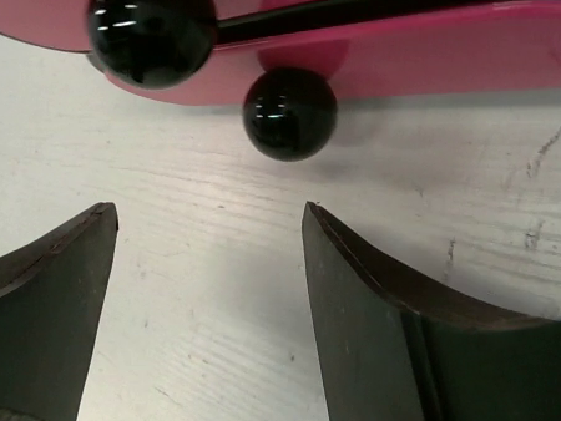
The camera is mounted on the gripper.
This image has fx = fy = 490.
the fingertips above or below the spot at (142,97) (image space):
below
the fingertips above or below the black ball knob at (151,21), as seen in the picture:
below
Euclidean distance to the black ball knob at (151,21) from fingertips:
6.5 cm
